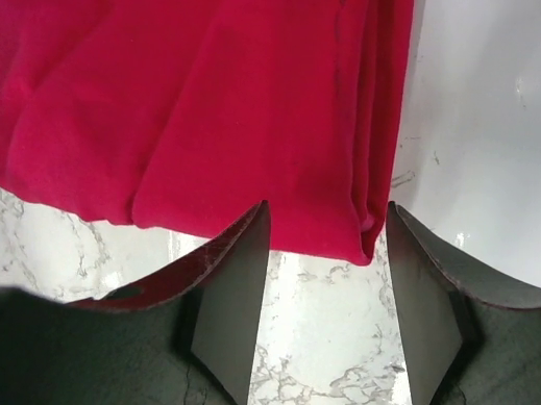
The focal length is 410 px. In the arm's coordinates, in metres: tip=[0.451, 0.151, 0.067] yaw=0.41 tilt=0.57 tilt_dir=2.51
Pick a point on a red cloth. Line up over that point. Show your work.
Red cloth: at (202, 59)
Where the gripper would land: (337, 198)
Offset right in the picture ≈ -0.061 m
Offset up in the picture ≈ 0.051 m
Picture right, in the arm's axes = (cos(yaw), sin(yaw)) = (cos(0.41), sin(0.41)) = (0.917, 0.399)
Picture up, in the arm's axes = (-sin(yaw), cos(yaw)) = (-0.399, 0.917)
Move = offset right · picture right + offset up · picture up = -0.061 · (0.917, 0.399) + 0.051 · (-0.399, 0.917) = (-0.076, 0.022) m
Goal = tip + move = (0.451, 0.151) + (-0.076, 0.022) = (0.375, 0.173) m
Length of the move = √((-0.076)² + 0.022²) = 0.079 m
Lined up already (within 0.02 m)? 0.079 ≥ 0.02, so no
